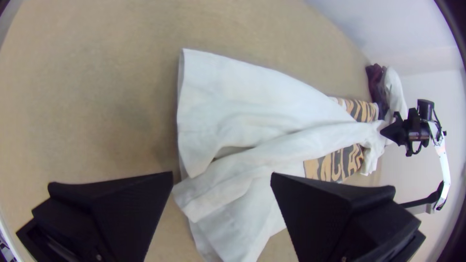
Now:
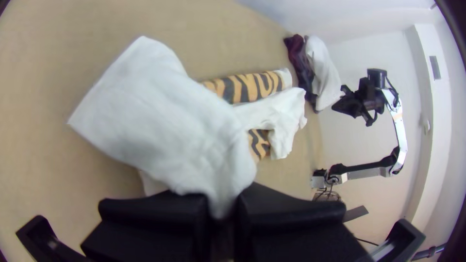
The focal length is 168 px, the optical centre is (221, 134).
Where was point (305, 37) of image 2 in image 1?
[383, 68]
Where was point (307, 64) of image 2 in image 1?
[384, 97]
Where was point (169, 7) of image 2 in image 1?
[284, 15]
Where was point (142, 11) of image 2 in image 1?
[263, 13]
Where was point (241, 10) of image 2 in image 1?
[335, 31]
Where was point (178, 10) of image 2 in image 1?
[292, 21]
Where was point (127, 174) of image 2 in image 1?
hidden
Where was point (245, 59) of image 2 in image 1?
[341, 83]
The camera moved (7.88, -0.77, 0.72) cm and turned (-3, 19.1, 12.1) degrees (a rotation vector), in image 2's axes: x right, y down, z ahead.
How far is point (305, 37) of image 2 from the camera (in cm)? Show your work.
In image 1: (383, 68)
Lens distortion: too large to triangulate
Estimated depth ≈ 55.9 cm
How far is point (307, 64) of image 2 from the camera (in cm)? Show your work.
In image 1: (384, 97)
Lens distortion: too large to triangulate
Estimated depth ≈ 55.3 cm
